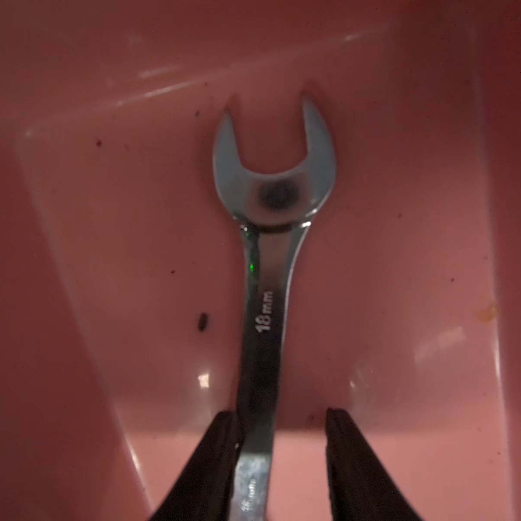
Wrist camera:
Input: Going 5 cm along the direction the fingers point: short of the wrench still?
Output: nope
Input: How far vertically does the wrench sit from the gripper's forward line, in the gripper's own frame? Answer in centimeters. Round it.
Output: 6 cm up.
